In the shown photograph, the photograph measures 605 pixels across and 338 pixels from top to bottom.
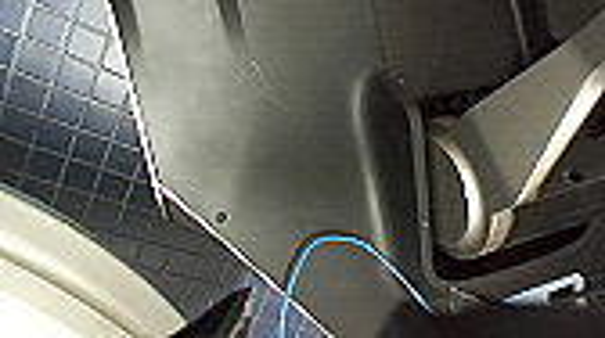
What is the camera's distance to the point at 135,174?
559mm

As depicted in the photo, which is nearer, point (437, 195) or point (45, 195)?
point (437, 195)

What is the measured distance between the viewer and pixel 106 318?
17.2 cm

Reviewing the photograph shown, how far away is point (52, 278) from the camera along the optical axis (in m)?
0.166

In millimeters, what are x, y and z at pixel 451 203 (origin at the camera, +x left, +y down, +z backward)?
(-130, 21, -271)

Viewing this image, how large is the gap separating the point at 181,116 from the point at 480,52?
343 millimetres

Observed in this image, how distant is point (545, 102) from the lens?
7.97 inches

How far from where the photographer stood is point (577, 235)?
1.146 ft

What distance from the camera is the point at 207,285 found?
64.8 cm

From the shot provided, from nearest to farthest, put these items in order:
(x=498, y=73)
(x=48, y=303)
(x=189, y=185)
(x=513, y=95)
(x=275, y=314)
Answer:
(x=48, y=303)
(x=513, y=95)
(x=189, y=185)
(x=498, y=73)
(x=275, y=314)

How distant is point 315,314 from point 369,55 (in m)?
0.260

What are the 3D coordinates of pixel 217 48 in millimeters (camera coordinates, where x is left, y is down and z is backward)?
(70, -113, -279)

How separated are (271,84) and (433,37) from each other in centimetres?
20.4

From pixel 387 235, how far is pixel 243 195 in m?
0.151

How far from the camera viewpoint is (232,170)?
0.291 metres

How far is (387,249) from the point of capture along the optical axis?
330mm

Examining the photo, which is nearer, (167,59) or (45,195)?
(167,59)
